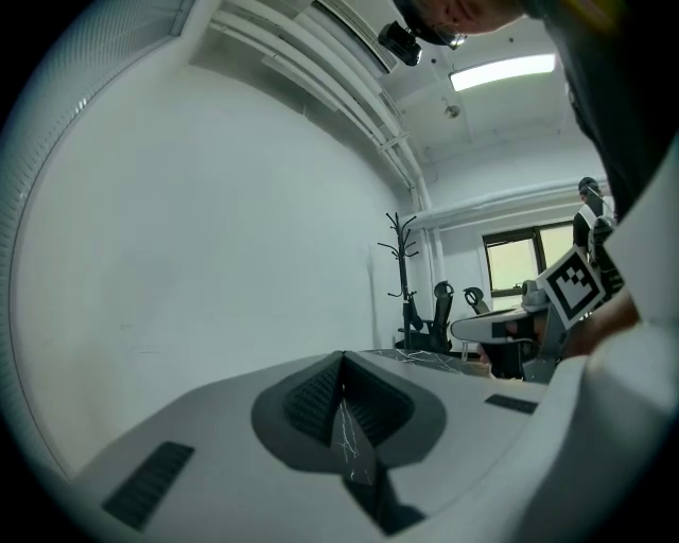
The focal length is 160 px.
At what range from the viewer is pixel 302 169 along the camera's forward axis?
1056 mm

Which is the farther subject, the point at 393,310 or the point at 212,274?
the point at 393,310

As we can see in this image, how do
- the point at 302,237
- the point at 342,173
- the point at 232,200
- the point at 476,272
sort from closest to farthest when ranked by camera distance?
the point at 232,200
the point at 302,237
the point at 342,173
the point at 476,272

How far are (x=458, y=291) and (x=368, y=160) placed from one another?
2.229 m

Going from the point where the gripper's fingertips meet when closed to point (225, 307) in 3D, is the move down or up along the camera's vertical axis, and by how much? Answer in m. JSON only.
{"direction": "down", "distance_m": 0.105}

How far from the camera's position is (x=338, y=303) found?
1.139 m

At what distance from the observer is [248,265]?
0.717 meters

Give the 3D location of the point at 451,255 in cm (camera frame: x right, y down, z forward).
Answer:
(165.7, -23.9, 207.1)

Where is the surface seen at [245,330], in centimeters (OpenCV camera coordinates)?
(-43.7, 27.7, 65.5)

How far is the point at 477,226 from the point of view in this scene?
1.829 m

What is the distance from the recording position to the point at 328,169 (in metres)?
1.270

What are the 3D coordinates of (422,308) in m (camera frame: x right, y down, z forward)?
(1.237, 0.550, 2.177)

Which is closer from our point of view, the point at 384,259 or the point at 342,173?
the point at 342,173

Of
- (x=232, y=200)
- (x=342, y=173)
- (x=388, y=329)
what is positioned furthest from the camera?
(x=388, y=329)

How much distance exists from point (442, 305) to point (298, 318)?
1.399m

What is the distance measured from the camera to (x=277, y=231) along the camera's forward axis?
2.813 feet

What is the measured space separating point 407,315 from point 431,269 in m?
1.239

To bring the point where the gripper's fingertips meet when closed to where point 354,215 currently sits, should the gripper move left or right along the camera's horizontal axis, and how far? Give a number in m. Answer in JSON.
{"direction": "right", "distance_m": 0.138}

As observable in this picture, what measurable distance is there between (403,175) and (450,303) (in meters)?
1.907

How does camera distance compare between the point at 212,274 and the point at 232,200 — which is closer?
the point at 212,274

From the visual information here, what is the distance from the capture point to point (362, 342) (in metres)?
1.275

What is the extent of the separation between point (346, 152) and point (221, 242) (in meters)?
1.639

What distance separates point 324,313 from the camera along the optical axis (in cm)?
102.3

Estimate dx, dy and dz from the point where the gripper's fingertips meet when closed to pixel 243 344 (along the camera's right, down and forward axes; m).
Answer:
(-0.451, 0.284, 0.524)

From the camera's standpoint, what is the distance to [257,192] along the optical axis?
78.3 centimetres

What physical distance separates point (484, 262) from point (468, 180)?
119.9cm

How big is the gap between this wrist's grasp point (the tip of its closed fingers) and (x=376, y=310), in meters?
1.461
